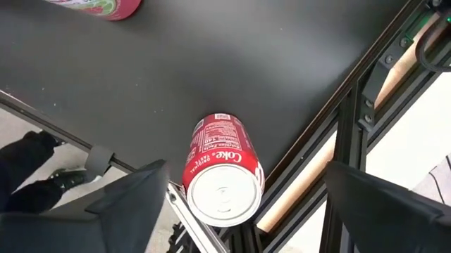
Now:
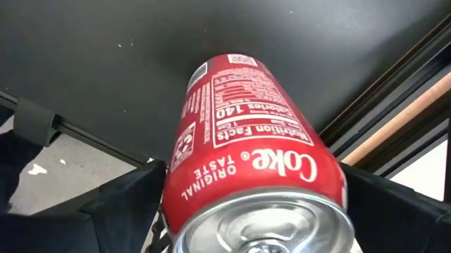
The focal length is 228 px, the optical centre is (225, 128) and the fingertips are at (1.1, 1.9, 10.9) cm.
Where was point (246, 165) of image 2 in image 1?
[213, 157]
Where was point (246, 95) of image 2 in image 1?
[218, 134]
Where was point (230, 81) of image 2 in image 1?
[212, 128]
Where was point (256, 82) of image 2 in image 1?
[225, 128]
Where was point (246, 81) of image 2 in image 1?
[220, 128]
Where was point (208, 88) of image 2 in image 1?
[202, 132]
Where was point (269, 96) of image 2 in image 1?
[229, 133]
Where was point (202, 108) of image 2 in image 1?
[199, 141]
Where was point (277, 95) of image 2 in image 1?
[234, 133]
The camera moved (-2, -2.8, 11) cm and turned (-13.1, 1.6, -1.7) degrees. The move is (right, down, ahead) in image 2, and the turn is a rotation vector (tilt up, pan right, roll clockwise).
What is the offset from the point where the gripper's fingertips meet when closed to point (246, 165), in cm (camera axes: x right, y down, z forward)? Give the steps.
Match in image 1: (213, 157)
Lens distortion: small
Without the rotation = (213, 157) rotated by (13.1, -1.6, 1.7) degrees = (207, 104)
Parallax in y = 104 − 165 = -61 px
Pixels from centre = 104 − 128 = -24 px
Depth = (focal length × move down − pixels from centre × move ahead) ÷ parallax = (228 × (-2.8) − (-24) × 11) ÷ (-61) = (-638.4 − (-264)) ÷ (-61) = -374.4 ÷ (-61) = 6.1 cm
Right of the camera = (x − centre x) × depth ÷ focal length = (246 − 225) × 6.1 ÷ 228 = 0.6 cm
Down from the camera = (y − centre y) × depth ÷ focal length = (165 − 128) × 6.1 ÷ 228 = 1.0 cm
Offset = (right, down, depth) − fingertips = (0.6, 1.0, 6.1) − (1.1, 1.9, 10.9) = (-0.5, -0.9, -4.8) cm
Is that point where the fingertips would close? no
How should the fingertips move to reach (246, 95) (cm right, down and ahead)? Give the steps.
Match in image 1: (218, 134)
Lens distortion: small
Without the rotation = (218, 134) rotated by (13.1, -1.6, 1.7) degrees = (212, 81)
Parallax in x = 212 − 246 = -34 px
Pixels from centre = 212 − 225 = -13 px
Depth = (focal length × move right − pixels from centre × move ahead) ÷ parallax = (228 × (-2) − (-13) × 11) ÷ (-34) = (-456 − (-143)) ÷ (-34) = -313 ÷ (-34) = 9.2 cm
Right of the camera = (x − centre x) × depth ÷ focal length = (246 − 225) × 9.2 ÷ 228 = 0.8 cm
Down from the camera = (y − centre y) × depth ÷ focal length = (95 − 128) × 9.2 ÷ 228 = -1.3 cm
Offset = (right, down, depth) − fingertips = (0.8, -1.3, 9.2) − (1.1, 1.9, 10.9) = (-0.3, -3.2, -1.7) cm
Is that point where the fingertips would close? no
